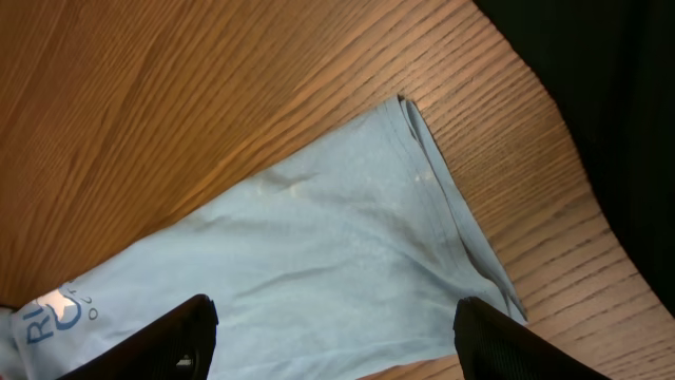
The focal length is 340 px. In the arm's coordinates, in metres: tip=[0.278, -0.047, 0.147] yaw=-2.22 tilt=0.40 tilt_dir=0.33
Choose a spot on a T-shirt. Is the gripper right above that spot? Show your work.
T-shirt: at (335, 253)
Where the gripper would land: (410, 197)
Offset right in the picture ≈ -0.055 m
Offset up in the picture ≈ -0.049 m
Picture right, in the arm's axes = (cos(yaw), sin(yaw)) = (cos(-2.22), sin(-2.22)) = (-0.605, -0.797)
Picture up, in the arm's axes = (-sin(yaw), cos(yaw)) = (0.797, -0.605)
Move = offset right · picture right + offset up · picture up = -0.055 · (-0.605, -0.797) + (-0.049) · (0.797, -0.605) = (-0.006, 0.073) m
Goal = tip + move = (0.278, -0.047) + (-0.006, 0.073) = (0.272, 0.026) m
Length of the move = √((-0.006)² + 0.073²) = 0.073 m
Lined up (within 0.02 m)? 0.073 ≥ 0.02, so no
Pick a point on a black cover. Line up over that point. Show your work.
Black cover: at (594, 43)
Where the gripper would land: (410, 197)
Offset right in the picture ≈ 0.093 m
Offset up in the picture ≈ 0.094 m
Picture right, in the arm's axes = (cos(yaw), sin(yaw)) = (cos(-2.22), sin(-2.22)) = (-0.605, -0.797)
Picture up, in the arm's axes = (-sin(yaw), cos(yaw)) = (0.797, -0.605)
Move = offset right · picture right + offset up · picture up = 0.093 · (-0.605, -0.797) + 0.094 · (0.797, -0.605) = (0.019, -0.131) m
Goal = tip + move = (0.278, -0.047) + (0.019, -0.131) = (0.297, -0.178) m
Length of the move = √(0.019² + (-0.131)²) = 0.132 m
Lined up to begin with (within 0.02 m)? 0.132 ≥ 0.02, so no
